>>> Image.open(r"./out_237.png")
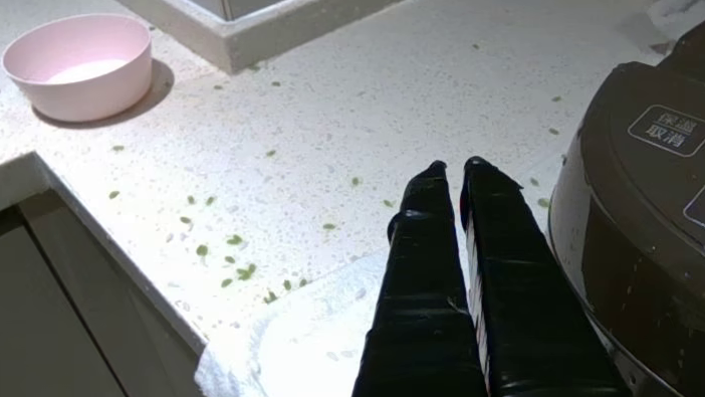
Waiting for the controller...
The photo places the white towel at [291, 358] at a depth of 368 mm.
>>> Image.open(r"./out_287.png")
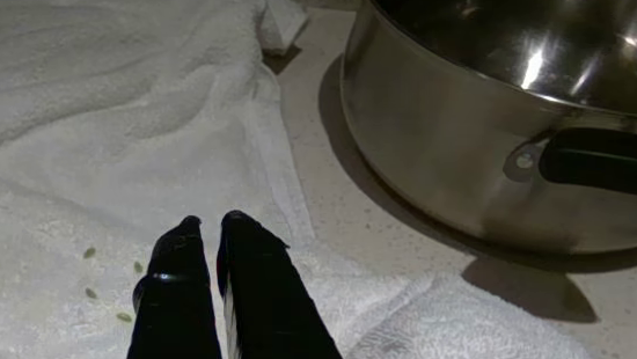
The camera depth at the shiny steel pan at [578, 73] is 567 mm.
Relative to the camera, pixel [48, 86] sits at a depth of 486 mm.
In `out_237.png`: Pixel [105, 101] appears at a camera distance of 558 mm.
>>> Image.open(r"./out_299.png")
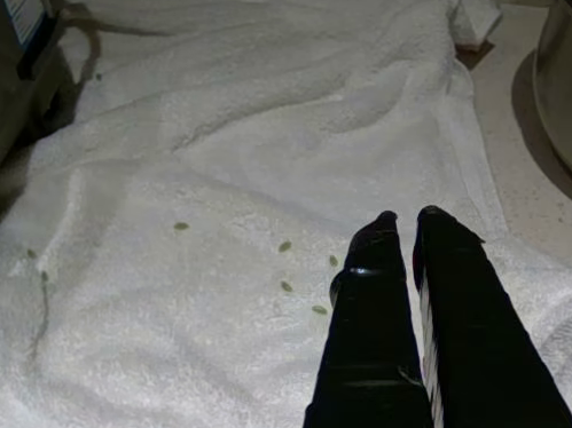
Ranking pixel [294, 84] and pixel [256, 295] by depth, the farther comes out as pixel [294, 84].
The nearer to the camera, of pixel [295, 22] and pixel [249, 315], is pixel [249, 315].
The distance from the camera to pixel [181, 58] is 537 mm.
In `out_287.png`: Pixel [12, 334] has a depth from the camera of 344 mm.
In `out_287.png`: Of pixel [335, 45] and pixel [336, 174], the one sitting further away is pixel [335, 45].
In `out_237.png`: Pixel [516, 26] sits 659 mm from the camera.
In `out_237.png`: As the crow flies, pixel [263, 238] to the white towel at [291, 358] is 108 mm.
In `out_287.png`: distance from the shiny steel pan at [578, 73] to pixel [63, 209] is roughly 365 mm
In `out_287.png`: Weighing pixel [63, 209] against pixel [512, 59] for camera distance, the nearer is pixel [63, 209].
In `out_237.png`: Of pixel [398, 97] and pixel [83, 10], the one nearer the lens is pixel [398, 97].
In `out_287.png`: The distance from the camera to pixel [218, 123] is 508 mm.
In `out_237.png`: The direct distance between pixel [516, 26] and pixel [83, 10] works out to 469 mm.
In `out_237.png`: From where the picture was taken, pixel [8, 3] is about 756 mm away.
